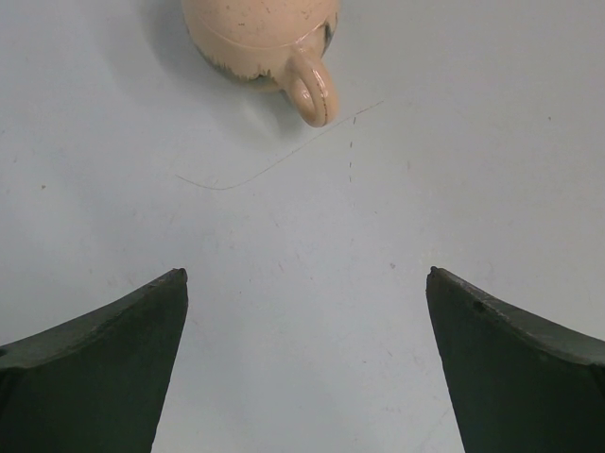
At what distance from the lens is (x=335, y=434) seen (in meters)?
0.29

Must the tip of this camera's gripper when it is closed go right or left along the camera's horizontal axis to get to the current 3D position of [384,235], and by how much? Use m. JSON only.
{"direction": "right", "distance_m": 0.060}

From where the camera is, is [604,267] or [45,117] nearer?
[45,117]

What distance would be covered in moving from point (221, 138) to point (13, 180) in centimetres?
14.8

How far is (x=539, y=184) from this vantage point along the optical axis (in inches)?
12.55

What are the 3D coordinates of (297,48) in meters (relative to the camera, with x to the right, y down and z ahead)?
(-0.003, -0.107, 0.245)

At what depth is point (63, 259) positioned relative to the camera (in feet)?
0.94

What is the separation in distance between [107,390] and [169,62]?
0.28 metres

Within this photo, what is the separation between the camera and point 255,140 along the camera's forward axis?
30.5cm

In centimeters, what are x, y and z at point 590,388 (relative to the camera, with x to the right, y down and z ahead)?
(4.6, 2.6, 6.3)

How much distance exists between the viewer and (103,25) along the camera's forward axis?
0.31 metres

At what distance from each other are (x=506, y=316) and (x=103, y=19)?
0.34 meters

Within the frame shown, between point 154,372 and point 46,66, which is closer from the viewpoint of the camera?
point 154,372

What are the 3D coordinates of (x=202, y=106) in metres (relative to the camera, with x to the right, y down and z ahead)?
(-0.074, -0.090, 0.305)

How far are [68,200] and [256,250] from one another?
138 mm

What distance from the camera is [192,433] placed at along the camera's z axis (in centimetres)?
28.1

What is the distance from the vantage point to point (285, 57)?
0.25 m

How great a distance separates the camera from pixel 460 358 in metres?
0.12

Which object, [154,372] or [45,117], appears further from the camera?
[45,117]

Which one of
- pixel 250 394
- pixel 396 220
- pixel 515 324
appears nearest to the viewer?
pixel 515 324

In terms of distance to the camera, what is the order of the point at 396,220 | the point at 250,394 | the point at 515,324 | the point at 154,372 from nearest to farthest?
the point at 515,324 < the point at 154,372 < the point at 250,394 < the point at 396,220

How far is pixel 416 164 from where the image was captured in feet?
1.02

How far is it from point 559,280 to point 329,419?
8.15 inches

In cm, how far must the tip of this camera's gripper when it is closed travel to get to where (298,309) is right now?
15.1

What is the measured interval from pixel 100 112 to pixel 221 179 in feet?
0.33

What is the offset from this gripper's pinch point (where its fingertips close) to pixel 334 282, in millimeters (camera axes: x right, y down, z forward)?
(21, 22, 149)

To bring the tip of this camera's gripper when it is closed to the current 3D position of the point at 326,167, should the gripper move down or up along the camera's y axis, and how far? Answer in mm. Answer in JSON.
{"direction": "up", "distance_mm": 64}
